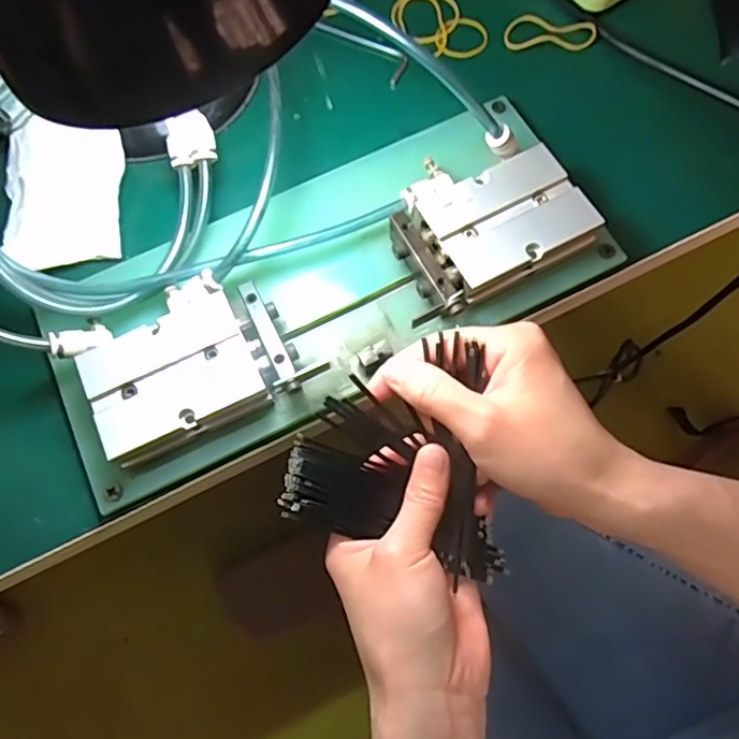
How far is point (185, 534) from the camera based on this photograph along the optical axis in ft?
3.159

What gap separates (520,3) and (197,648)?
0.951m

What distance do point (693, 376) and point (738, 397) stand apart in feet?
0.321

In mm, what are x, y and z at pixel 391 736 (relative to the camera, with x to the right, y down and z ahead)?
(9, 145, 241)

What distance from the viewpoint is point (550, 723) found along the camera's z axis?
46.1 cm

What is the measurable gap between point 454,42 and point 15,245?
0.918 ft

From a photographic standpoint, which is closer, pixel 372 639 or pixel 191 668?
pixel 372 639

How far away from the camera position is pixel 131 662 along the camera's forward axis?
93.8cm

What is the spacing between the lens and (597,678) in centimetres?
45.0

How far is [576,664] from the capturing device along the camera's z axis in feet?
1.513

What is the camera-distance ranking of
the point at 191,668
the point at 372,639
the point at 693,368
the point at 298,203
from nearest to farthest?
the point at 372,639 → the point at 298,203 → the point at 191,668 → the point at 693,368

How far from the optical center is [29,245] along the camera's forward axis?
1.053 feet

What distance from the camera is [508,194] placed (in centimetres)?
30.1

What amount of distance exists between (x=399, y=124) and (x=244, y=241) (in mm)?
127

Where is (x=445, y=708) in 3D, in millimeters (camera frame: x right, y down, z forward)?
(31, 137, 247)

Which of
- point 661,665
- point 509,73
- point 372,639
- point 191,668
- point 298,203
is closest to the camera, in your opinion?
point 372,639

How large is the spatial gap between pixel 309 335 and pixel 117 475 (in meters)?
0.110

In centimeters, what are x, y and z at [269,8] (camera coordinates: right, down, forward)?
(-2.9, -10.5, 17.8)

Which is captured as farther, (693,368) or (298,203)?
(693,368)

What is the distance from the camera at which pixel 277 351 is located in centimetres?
27.7

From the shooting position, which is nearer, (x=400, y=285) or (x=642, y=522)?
(x=642, y=522)

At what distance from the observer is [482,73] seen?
373 mm

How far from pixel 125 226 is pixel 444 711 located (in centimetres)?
28.3
